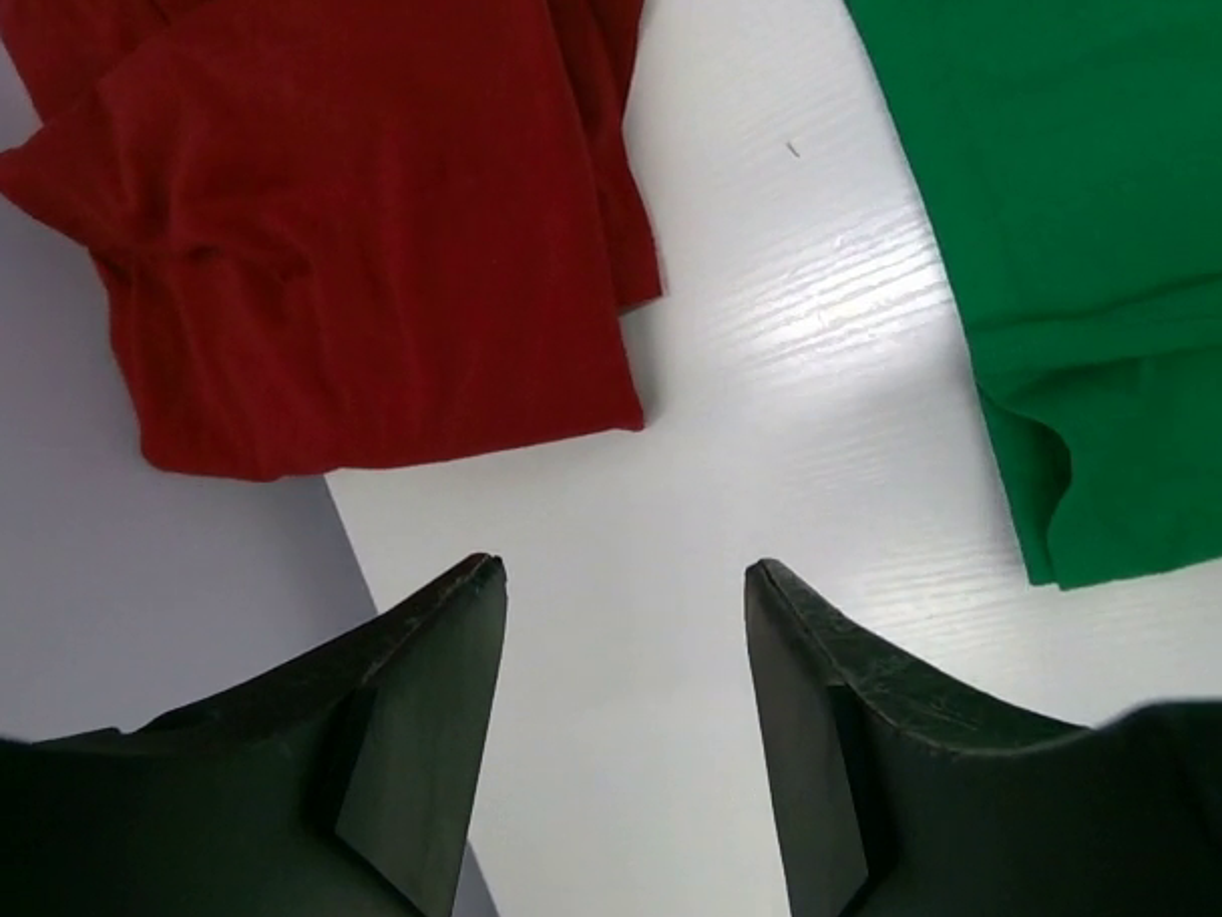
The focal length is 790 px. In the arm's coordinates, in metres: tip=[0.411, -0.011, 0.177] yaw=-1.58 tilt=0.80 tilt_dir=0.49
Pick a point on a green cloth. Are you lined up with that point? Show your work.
Green cloth: pixel (1092, 129)
Going straight down, the gripper lands at: (826, 440)
Gap right in the picture ~ 0.078 m
Gap up in the picture ~ 0.099 m
Picture right, in the arm's axes = (cos(yaw), sin(yaw)) = (cos(-1.58), sin(-1.58)) = (-0.009, -1.000)
Picture up, in the arm's axes = (-sin(yaw), cos(yaw)) = (1.000, -0.009)
Move = gap right * picture right + gap up * picture up = 0.078 * (-0.009, -1.000) + 0.099 * (1.000, -0.009) = (0.098, -0.079) m
New position = tip + move = (0.411, -0.011) + (0.098, -0.079) = (0.509, -0.090) m
Distance to move = sqrt(0.098**2 + (-0.079)**2) = 0.126 m
Lined up (within 0.02 m)? 0.126 >= 0.02, so no
